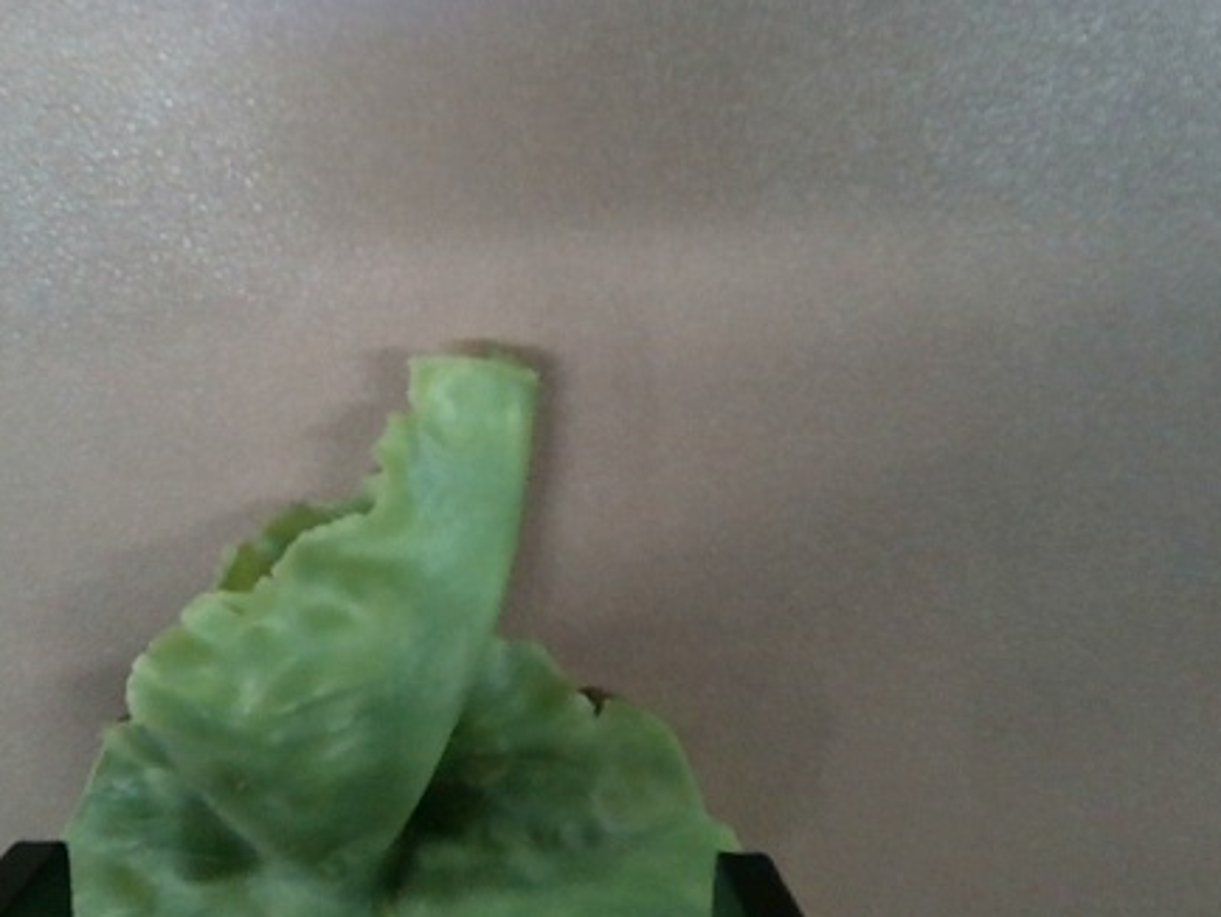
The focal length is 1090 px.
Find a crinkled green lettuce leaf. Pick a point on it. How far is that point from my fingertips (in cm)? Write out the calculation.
Where the fingertips would meet: at (393, 905), depth ≈ 16.4 cm
Crinkled green lettuce leaf: at (392, 881), depth ≈ 15.7 cm
Ahead = object depth − fingertip depth = 15.7 − 16.4 = -0.7 cm
Right of the fingertips ≈ 0.0 cm
Down from the fingertips ≈ -0.6 cm
Total distance = √(ahead² + right² + down²) = √((-0.7)² + 0.0² + (-0.6)²) = 0.9 cm
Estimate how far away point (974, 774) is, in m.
0.165
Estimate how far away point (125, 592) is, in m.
0.160
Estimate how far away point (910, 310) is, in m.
0.144
